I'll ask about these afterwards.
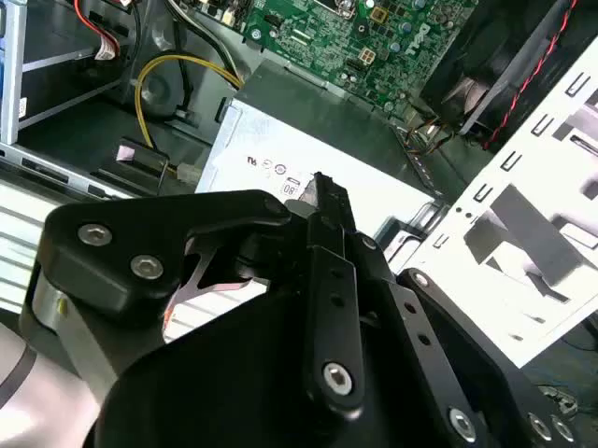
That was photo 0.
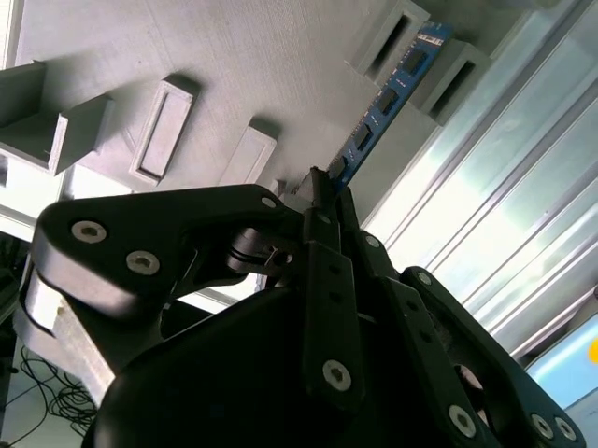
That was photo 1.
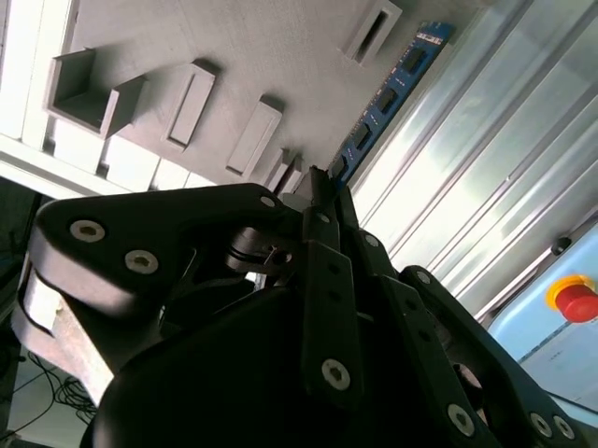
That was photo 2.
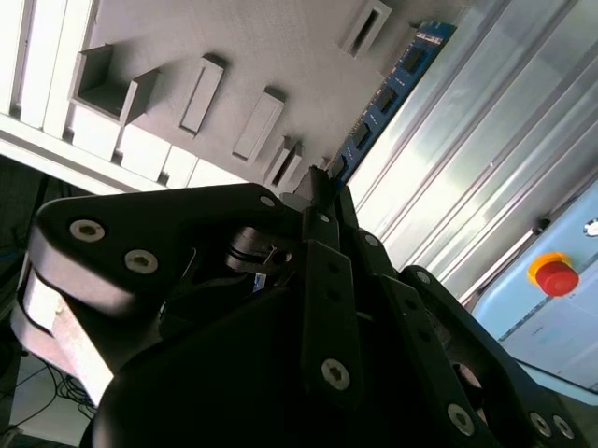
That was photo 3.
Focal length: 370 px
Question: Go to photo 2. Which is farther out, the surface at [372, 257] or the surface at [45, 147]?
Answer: the surface at [45, 147]

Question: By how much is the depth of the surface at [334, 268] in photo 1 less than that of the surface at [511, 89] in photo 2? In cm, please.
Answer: 14.8 centimetres

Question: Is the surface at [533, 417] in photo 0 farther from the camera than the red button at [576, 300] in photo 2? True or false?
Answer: false

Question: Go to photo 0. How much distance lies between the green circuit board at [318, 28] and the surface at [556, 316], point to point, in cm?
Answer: 47.2 centimetres

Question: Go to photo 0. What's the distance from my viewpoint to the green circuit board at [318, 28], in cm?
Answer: 30.4 centimetres

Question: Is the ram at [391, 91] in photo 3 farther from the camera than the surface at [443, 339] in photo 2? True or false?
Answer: true

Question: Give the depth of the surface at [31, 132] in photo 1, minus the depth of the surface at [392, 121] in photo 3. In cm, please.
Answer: -10.0 centimetres

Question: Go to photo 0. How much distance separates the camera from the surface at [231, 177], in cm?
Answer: 22.2 centimetres

